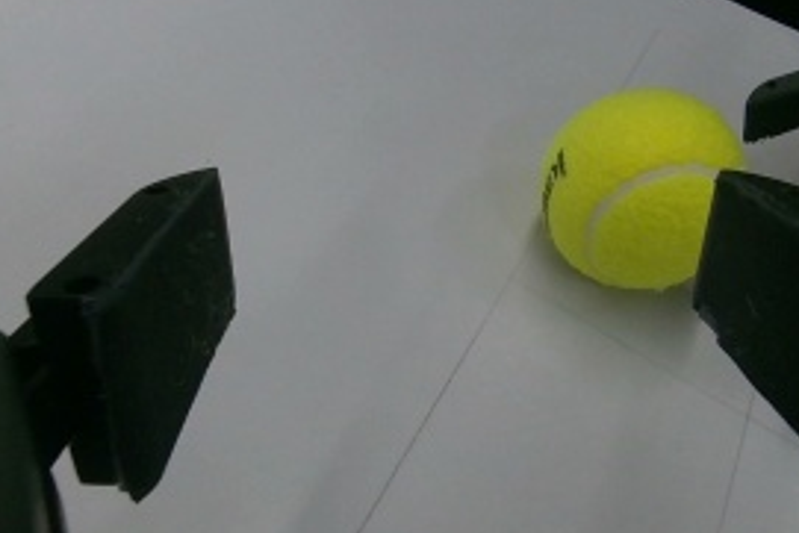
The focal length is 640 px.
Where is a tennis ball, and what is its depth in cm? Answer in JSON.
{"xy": [638, 154], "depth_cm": 18.8}
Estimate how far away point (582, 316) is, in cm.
22.5
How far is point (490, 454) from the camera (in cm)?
19.0
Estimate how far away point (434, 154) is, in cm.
25.3
